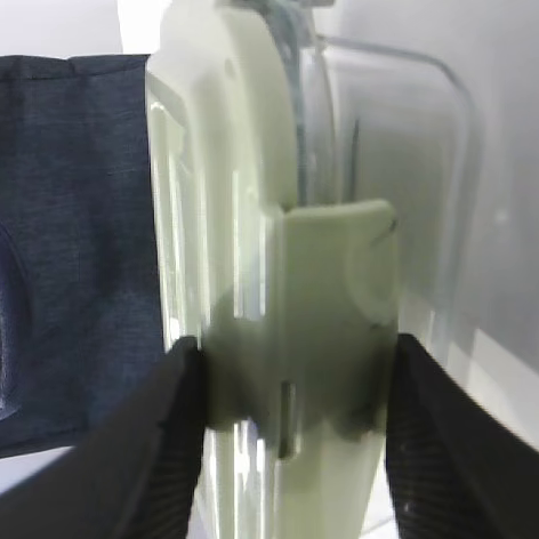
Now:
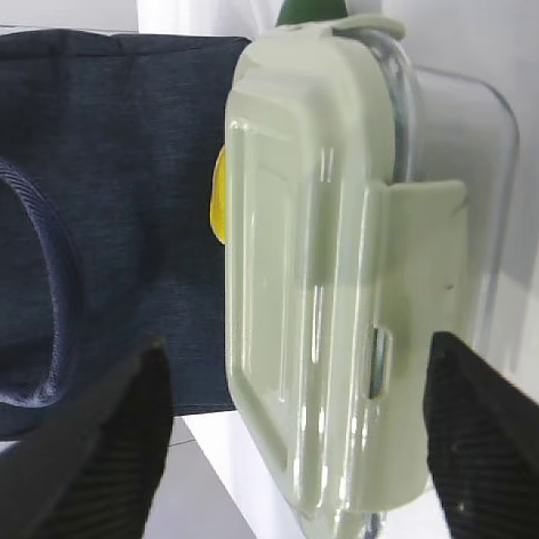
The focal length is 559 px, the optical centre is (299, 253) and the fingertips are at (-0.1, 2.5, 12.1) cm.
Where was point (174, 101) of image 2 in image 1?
[126, 116]
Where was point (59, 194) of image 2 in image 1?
[16, 212]
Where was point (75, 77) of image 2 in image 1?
[29, 99]
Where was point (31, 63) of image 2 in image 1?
out of view
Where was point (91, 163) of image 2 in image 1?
[46, 181]
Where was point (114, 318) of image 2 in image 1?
[75, 332]
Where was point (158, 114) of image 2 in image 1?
[111, 130]
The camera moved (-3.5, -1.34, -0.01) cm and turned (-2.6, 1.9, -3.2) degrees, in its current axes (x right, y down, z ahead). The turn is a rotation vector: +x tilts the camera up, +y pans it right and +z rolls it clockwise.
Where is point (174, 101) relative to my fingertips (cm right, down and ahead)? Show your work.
In image 1: (126, 116)
Lens distortion: small
With the camera's turn undone = (126, 116) rotated by (2.6, -1.9, 3.2) degrees = (112, 77)
Shift in x = 112 - 174 = -62 px
Pixels from centre = 112 - 299 = -187 px
Depth = (focal length * move right - pixels from centre * move ahead) / shift = (559 * (-3.5) - (-187) * (-0.01)) / (-62) = (-1956.5 - 1.87) / (-62) = -1958.37 / (-62) = 31.6 cm
Right of the camera = (x - centre x) * depth / focal length = (174 - 299) * 31.6 / 559 = -7.1 cm
Down from the camera = (y - centre y) * depth / focal length = (101 - 253) * 31.6 / 559 = -8.6 cm
From the fingertips = (right, down, depth) - fingertips = (-7.1, -8.6, 31.6) - (-0.1, 2.5, 12.1) = (-7.0, -11.1, 19.5) cm
Would closing now pinch that exact spot? no
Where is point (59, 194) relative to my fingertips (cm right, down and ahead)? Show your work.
In image 1: (16, 212)
Lens distortion: small
With the camera's turn undone = (16, 212) rotated by (2.6, -1.9, 3.2) degrees = (-6, 169)
Shift in x = -6 - 59 = -65 px
Pixels from centre = -6 - 299 = -305 px
Depth = (focal length * move right - pixels from centre * move ahead) / shift = (559 * (-3.5) - (-305) * (-0.01)) / (-65) = (-1956.5 - 3.05) / (-65) = -1959.55 / (-65) = 30.1 cm
Right of the camera ~ -12.8 cm
Down from the camera ~ -3.1 cm
From the fingertips = (right, down, depth) - fingertips = (-12.8, -3.1, 30.1) - (-0.1, 2.5, 12.1) = (-12.7, -5.6, 18.0) cm
Would closing now pinch that exact spot? no
